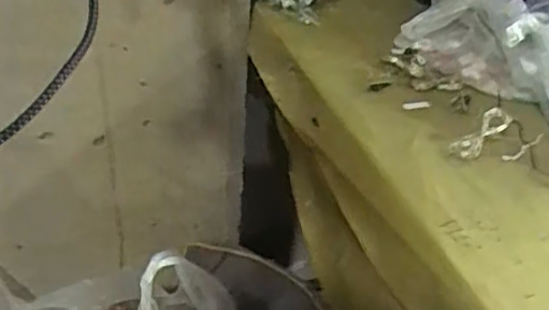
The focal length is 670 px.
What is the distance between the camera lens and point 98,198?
767 millimetres

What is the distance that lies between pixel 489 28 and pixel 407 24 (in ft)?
0.267

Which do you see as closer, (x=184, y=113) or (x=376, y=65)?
(x=376, y=65)

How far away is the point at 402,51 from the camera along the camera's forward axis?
678mm

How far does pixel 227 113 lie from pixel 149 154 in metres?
0.100

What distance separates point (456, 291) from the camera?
42.0 cm

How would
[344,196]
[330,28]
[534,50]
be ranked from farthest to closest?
[330,28], [534,50], [344,196]

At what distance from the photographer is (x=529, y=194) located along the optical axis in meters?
0.500

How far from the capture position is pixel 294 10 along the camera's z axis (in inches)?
29.03

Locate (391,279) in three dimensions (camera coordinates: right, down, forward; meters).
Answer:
(0.082, 0.087, 0.468)

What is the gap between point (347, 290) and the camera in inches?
24.14

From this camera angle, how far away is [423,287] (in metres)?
0.436

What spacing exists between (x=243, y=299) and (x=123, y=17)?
382mm

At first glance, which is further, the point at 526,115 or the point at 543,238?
the point at 526,115

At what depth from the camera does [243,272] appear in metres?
0.854

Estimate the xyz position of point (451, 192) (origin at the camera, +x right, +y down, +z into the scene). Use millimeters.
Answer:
(131, 27, 492)

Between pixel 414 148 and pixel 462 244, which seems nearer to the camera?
pixel 462 244

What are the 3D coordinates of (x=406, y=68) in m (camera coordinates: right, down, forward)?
(0.128, -0.084, 0.648)

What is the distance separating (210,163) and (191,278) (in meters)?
0.237

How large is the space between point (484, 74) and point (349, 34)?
147mm

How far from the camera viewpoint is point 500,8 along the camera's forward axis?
0.632 m

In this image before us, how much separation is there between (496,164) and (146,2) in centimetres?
36.8

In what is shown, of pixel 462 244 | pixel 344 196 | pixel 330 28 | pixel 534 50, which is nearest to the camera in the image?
pixel 462 244
